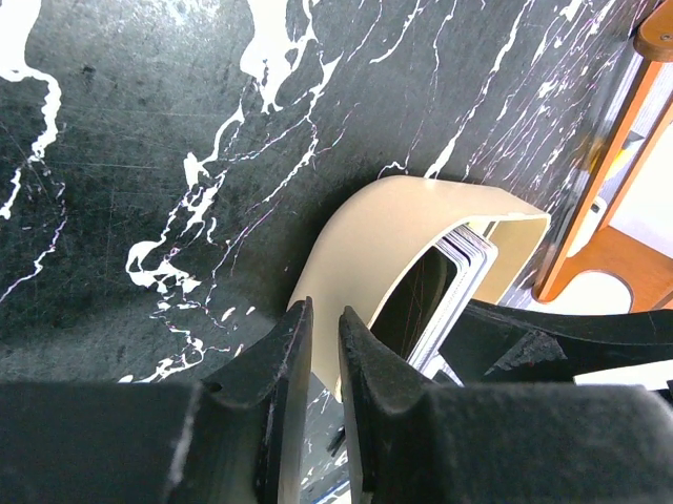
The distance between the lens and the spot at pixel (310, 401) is 0.286 meters.
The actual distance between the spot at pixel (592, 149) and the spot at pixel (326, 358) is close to 0.384 meters.
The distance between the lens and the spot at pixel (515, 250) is 0.282 meters.
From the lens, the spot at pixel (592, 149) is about 0.405 meters away.
